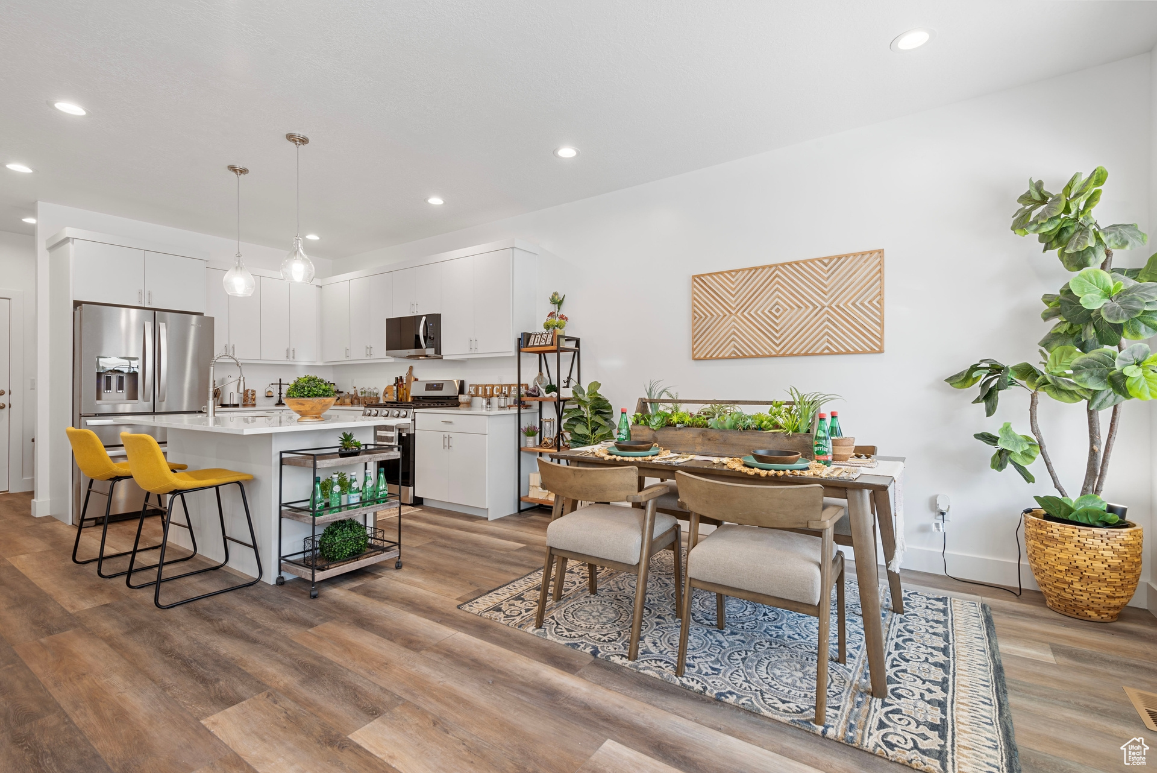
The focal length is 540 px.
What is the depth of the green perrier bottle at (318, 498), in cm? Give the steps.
Edges: (317, 476), (317, 515)
Physical size ≈ 22.3 cm
Size in pixels = 515 - 476 = 39 px
Depth = focal length × physical size / size in pixels = 540 × 22.3 / 39 = 308.8 cm
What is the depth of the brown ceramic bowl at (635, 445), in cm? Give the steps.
Edges: (614, 445), (652, 445)
Physical size ≈ 18.9 cm
Size in pixels = 652 - 614 = 38 px
Depth = focal length × physical size / size in pixels = 540 × 18.9 / 38 = 268.6 cm
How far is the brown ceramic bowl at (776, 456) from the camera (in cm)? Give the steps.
Edges: (751, 454), (800, 457)
Physical size ≈ 20.7 cm
Size in pixels = √((800 - 751)² + (457 - 454)²) = 49 px
Depth = focal length × physical size / size in pixels = 540 × 20.7 / 49 = 228.1 cm
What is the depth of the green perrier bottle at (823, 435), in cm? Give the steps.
Edges: (821, 412), (822, 462)
Physical size ≈ 22.1 cm
Size in pixels = √((822 - 821)² + (462 - 412)²) = 50 px
Depth = focal length × physical size / size in pixels = 540 × 22.1 / 50 = 238.7 cm
